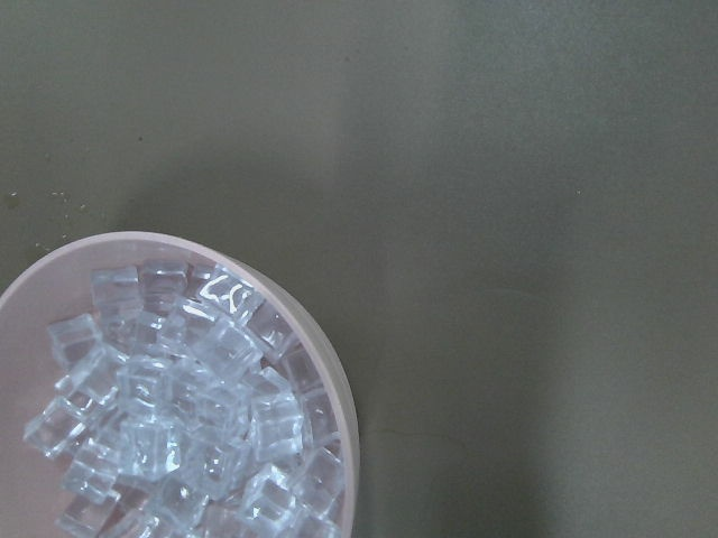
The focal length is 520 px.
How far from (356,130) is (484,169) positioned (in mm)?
75

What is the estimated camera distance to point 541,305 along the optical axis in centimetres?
27.1

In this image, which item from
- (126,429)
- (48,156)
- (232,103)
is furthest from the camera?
(48,156)

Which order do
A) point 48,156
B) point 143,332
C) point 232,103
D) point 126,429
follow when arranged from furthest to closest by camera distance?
point 48,156
point 232,103
point 143,332
point 126,429

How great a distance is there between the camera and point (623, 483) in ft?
0.863

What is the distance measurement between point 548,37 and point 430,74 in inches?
2.45

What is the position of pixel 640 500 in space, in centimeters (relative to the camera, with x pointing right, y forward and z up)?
(14.1, 26.1, -11.8)

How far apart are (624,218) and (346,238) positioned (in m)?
0.146

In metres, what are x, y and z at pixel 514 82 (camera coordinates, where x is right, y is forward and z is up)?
(0.081, 0.272, 0.097)

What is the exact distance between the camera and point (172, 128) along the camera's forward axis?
32.7 centimetres

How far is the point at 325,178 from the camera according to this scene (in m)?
0.301

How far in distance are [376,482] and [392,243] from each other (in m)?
0.137

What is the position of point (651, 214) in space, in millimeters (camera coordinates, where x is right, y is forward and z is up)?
(144, 256, 26)

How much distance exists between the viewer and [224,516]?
260mm

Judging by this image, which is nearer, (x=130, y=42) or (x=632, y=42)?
(x=632, y=42)

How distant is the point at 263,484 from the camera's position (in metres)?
0.252

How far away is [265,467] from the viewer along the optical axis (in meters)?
0.254

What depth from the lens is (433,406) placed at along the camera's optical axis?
28.8 centimetres

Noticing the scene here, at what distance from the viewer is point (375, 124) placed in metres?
0.293

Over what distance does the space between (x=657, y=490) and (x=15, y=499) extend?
1.081ft

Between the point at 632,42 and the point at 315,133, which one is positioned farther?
the point at 315,133

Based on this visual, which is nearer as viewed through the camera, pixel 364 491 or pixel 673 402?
pixel 673 402

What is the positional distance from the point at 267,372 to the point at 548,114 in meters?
0.193
